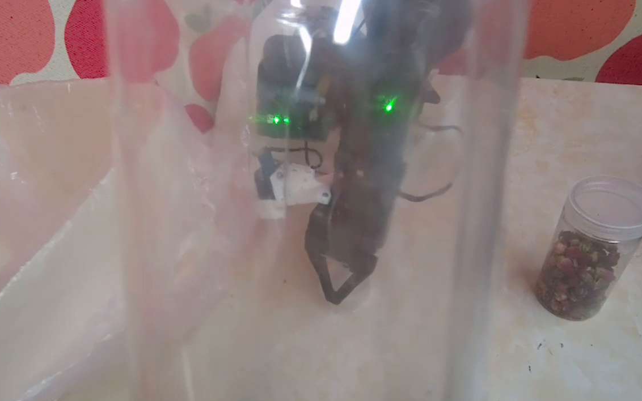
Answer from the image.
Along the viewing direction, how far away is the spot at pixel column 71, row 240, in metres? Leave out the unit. 0.146
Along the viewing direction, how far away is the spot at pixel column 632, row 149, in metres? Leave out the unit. 0.503
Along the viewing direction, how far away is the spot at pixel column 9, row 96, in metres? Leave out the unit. 0.272
